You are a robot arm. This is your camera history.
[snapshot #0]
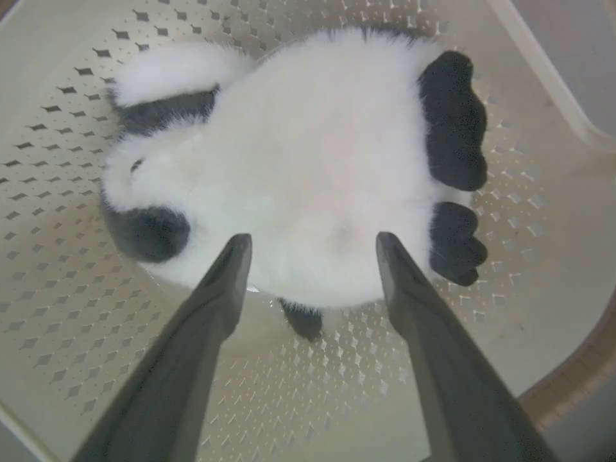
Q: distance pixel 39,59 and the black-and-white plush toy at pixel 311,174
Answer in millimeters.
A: 129 mm
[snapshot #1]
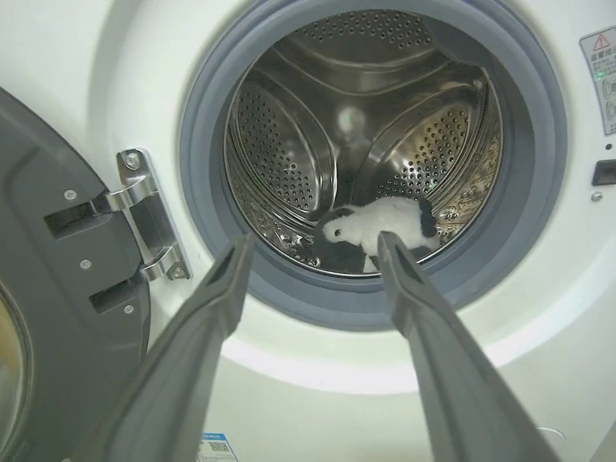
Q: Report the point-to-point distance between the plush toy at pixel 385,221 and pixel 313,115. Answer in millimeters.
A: 262 mm
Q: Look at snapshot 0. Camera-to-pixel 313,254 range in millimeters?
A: 144 mm
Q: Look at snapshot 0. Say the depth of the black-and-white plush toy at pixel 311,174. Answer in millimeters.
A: 135 mm
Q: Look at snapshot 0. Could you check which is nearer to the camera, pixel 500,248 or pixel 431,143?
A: pixel 431,143
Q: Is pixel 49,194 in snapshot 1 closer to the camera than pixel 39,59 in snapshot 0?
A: no
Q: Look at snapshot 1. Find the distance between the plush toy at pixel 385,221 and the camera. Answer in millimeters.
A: 515 mm
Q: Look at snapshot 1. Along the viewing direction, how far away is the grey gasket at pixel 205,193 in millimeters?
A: 298 mm
